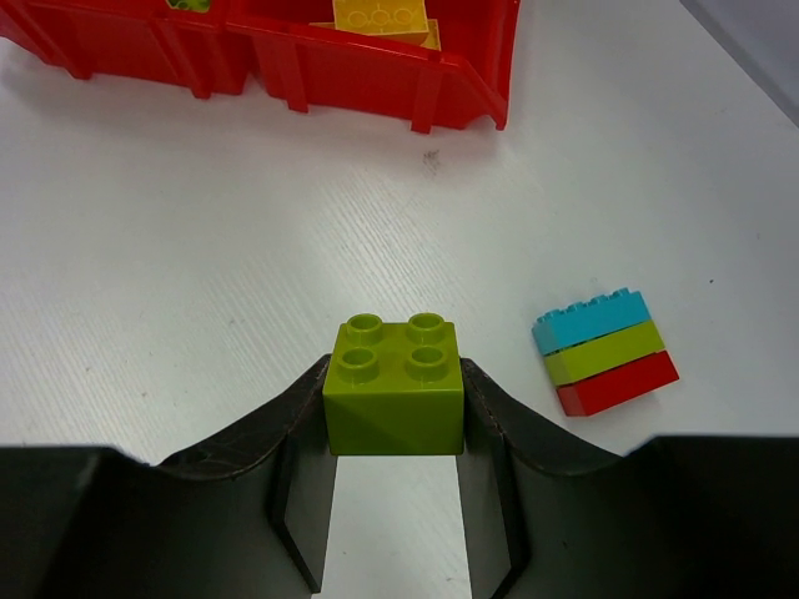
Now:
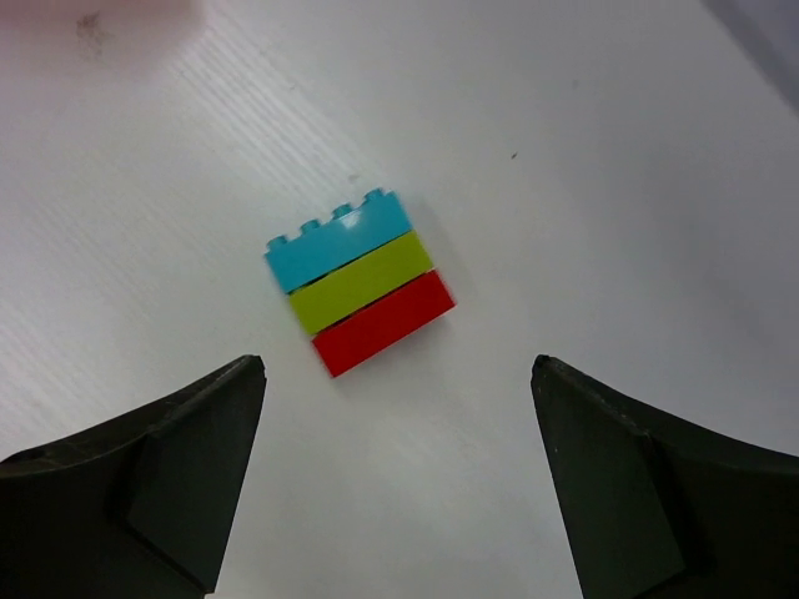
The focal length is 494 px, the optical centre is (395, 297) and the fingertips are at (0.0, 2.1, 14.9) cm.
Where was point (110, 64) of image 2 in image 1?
[441, 181]
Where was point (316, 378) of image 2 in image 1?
[555, 418]
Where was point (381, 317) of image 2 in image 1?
[624, 378]
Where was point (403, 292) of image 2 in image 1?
[641, 363]
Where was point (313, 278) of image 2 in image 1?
[576, 343]
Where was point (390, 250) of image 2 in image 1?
[634, 331]
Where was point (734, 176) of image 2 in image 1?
out of view
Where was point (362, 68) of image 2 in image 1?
[604, 204]
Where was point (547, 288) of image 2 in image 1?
[738, 379]
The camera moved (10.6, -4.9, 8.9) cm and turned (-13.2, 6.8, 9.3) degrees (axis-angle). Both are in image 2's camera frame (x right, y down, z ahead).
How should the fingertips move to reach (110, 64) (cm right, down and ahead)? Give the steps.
In image 1: (441, 181)
Lens distortion: small
Corrected for the turn = (441, 181) rotated by (13.2, -6.8, -9.3) degrees = (353, 51)
Shift in x = 353 - 110 = 243 px
Pixels from centre = 353 - 395 = -42 px
Depth = (focal length · move right - pixels from centre · move ahead) / shift = (494 · 10.6 - (-42) · 8.9) / 243 = (5236.4 - (-373.8)) / 243 = 5610.2 / 243 = 23.1 cm
Right of the camera ≈ -13.5 cm
Down from the camera ≈ -11.1 cm
From the fingertips = (right, down, depth) - fingertips = (-13.5, -11.1, 23.1) - (0.0, 2.1, 14.9) = (-13.5, -13.2, 8.2) cm
Between the fingers? no
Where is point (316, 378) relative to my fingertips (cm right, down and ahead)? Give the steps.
In image 1: (555, 418)
Lens distortion: small
Corrected for the turn = (555, 418) rotated by (13.2, -6.8, -9.3) degrees = (497, 279)
Shift in x = 497 - 316 = 181 px
Pixels from centre = 497 - 395 = 102 px
Depth = (focal length · move right - pixels from centre · move ahead) / shift = (494 · 10.6 - 102 · 8.9) / 181 = (5236.4 - 907.8) / 181 = 4328.6 / 181 = 23.9 cm
Right of the camera = (x - centre x) · depth / focal length = (316 - 395) · 23.9 / 494 = -3.8 cm
Down from the camera = (y - centre y) · depth / focal length = (378 - 297) · 23.9 / 494 = 3.9 cm
From the fingertips = (right, down, depth) - fingertips = (-3.8, 3.9, 23.9) - (0.0, 2.1, 14.9) = (-3.8, 1.8, 9.0) cm
Between the fingers? no
